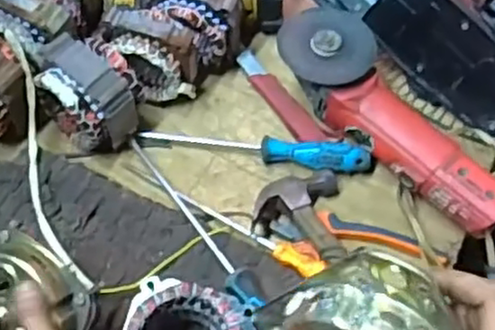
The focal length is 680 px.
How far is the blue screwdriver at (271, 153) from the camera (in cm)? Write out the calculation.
Edge pixels: (137, 137), (370, 150)
Real size across the view ≈ 25.4 cm
Apparent size = sqrt((370 - 137)^2 + (150 - 137)^2) = 233 px
Depth = focal length * real size / apparent size = 680 * 25.4 / 233 = 74.1 cm
